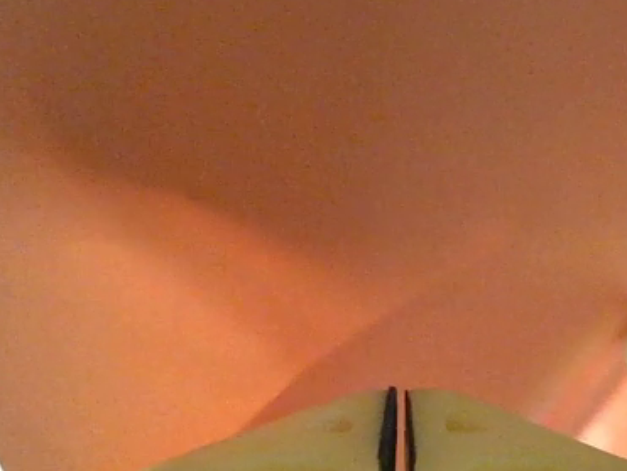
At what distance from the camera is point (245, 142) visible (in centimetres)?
9.4

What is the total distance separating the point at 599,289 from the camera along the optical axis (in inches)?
4.98

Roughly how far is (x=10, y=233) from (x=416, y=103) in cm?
5.9

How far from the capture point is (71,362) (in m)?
0.108

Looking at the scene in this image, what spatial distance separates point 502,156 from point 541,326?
41mm

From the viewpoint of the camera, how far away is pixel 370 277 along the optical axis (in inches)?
4.38

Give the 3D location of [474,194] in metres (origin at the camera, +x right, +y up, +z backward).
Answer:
(0.027, 0.007, -0.107)

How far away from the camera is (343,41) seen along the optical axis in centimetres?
8.9

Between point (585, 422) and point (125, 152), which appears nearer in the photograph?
point (125, 152)

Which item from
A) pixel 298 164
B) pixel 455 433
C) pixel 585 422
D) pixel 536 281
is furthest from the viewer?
pixel 585 422

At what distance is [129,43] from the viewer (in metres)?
0.083

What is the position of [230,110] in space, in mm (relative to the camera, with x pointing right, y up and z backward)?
(-11, 17, -91)

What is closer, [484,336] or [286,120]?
[286,120]

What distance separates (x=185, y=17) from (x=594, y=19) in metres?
0.060

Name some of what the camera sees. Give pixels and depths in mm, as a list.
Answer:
- paper [359, 73]: 92 mm

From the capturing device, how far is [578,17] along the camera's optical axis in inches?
3.69

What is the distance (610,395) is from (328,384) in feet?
0.220

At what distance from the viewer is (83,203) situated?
3.68 inches
